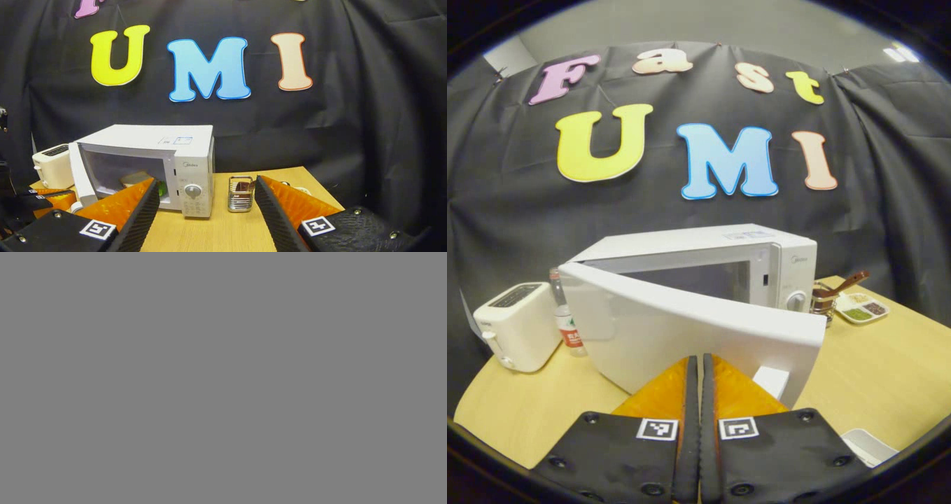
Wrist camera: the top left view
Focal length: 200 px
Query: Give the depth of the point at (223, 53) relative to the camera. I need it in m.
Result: About 0.758 metres.
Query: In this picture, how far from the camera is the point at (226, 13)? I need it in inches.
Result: About 28.6 inches.
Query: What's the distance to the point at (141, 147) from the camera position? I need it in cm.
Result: About 44.6 centimetres.
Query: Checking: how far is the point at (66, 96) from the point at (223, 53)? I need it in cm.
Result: About 81.7 centimetres.
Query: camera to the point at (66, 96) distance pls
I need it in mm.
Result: About 713 millimetres.
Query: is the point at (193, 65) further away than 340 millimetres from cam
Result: Yes.
